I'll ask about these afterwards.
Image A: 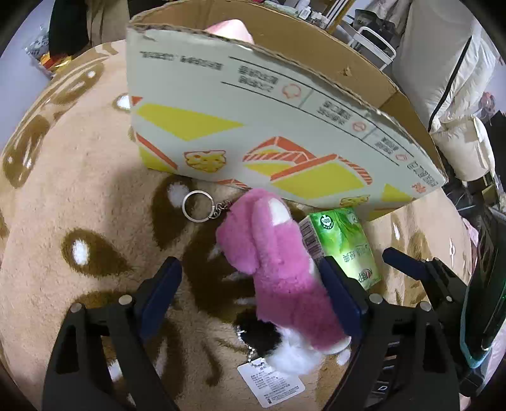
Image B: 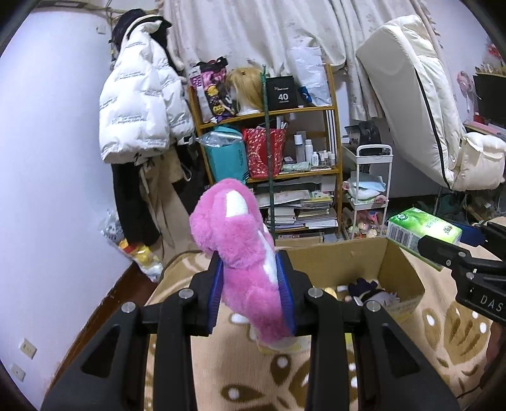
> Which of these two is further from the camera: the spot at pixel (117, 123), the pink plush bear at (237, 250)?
The spot at pixel (117, 123).
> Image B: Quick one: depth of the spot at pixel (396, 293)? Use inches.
Approximately 9.4 in.
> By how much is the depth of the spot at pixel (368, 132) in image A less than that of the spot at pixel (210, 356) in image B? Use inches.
6.8 in.
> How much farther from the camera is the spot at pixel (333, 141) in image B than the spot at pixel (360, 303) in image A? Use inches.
37.0 in.
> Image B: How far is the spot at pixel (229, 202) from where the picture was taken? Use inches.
Approximately 4.0 in.
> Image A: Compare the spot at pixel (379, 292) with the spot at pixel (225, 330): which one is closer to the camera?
The spot at pixel (225, 330).
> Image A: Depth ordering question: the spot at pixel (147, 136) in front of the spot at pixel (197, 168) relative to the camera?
Yes.
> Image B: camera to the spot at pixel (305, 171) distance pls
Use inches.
Approximately 37.5 in.
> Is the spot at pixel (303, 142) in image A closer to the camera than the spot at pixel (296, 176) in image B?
Yes.
